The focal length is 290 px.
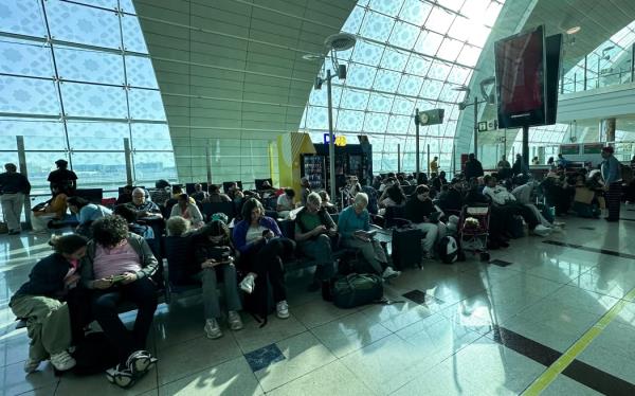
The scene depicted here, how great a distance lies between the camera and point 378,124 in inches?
755

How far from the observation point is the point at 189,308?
3.34 m

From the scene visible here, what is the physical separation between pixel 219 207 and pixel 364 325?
4.19 metres

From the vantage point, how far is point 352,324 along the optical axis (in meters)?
2.82

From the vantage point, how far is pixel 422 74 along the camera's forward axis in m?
19.0

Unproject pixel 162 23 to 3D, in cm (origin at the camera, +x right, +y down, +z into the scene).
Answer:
(-630, -708, 1178)

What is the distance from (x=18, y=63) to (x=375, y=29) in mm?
15261

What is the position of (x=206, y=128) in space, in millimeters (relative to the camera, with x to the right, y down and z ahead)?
(-5787, -3628, 15164)

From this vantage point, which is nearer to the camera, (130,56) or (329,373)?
(329,373)

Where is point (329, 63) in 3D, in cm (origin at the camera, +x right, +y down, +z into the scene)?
(75, -834, 1791)

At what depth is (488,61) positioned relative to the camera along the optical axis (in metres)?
20.9

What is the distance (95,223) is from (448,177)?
2043 centimetres

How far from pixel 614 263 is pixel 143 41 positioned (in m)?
15.9

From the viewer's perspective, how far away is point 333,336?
2.64m

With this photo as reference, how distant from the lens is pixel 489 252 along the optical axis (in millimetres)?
5020

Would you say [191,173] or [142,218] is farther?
[191,173]

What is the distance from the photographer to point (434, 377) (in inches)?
81.4

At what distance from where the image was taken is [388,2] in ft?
49.7

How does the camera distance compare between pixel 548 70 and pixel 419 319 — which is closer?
pixel 419 319

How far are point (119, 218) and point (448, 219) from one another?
5.10 m

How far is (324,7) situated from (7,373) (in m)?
15.3

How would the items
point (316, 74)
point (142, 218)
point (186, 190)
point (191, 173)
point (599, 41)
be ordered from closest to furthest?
1. point (142, 218)
2. point (186, 190)
3. point (191, 173)
4. point (316, 74)
5. point (599, 41)

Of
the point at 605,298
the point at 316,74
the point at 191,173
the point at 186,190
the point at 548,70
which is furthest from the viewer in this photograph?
the point at 316,74
